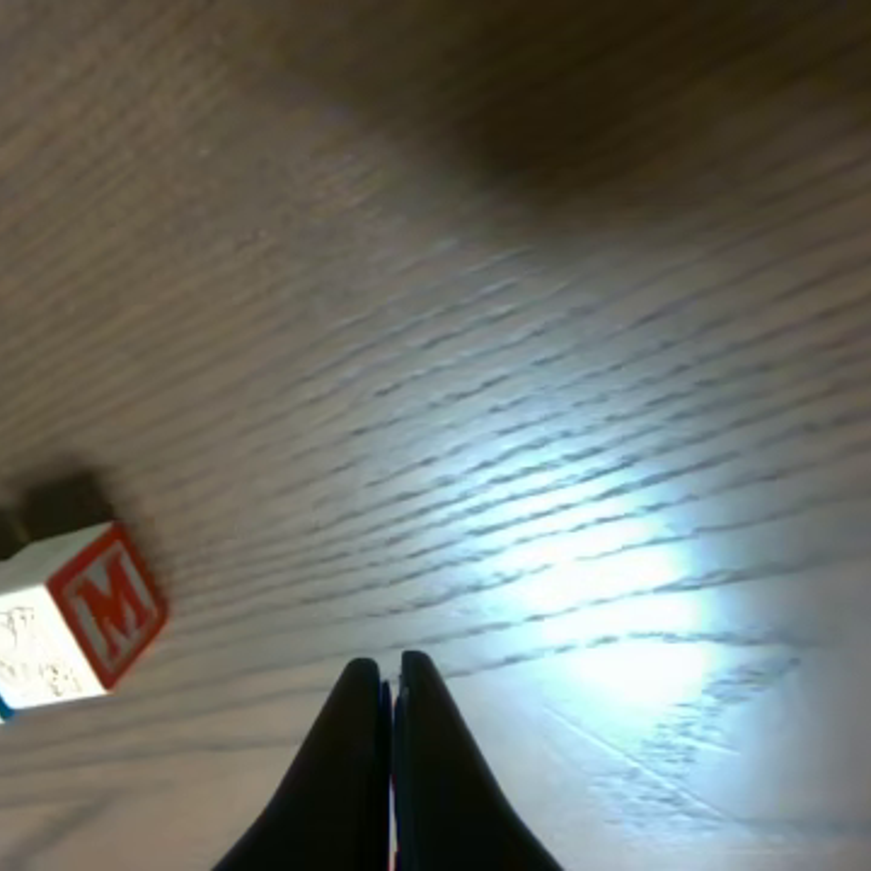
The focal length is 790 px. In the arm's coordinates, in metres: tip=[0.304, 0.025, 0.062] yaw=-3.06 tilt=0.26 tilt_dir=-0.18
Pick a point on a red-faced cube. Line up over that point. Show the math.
Red-faced cube: pixel (61, 615)
Spot straight below the gripper: (468, 477)
Error right in the image ~ -0.082 m
Error up in the image ~ -0.030 m
Image right, in the arm's axes = (cos(yaw), sin(yaw)) = (cos(-3.06), sin(-3.06)) = (-0.997, -0.082)
Image up, in the arm's axes = (-sin(yaw), cos(yaw)) = (0.082, -0.997)
Move = error right * image right + error up * image up = -0.082 * (-0.997, -0.082) + (-0.030) * (0.082, -0.997) = (0.079, 0.037) m
New position = tip + move = (0.304, 0.025) + (0.079, 0.037) = (0.383, 0.062) m
Distance to move = sqrt(0.079**2 + 0.037**2) = 0.087 m
Lined up before the move (within 0.02 m)? 0.087 >= 0.02, so no
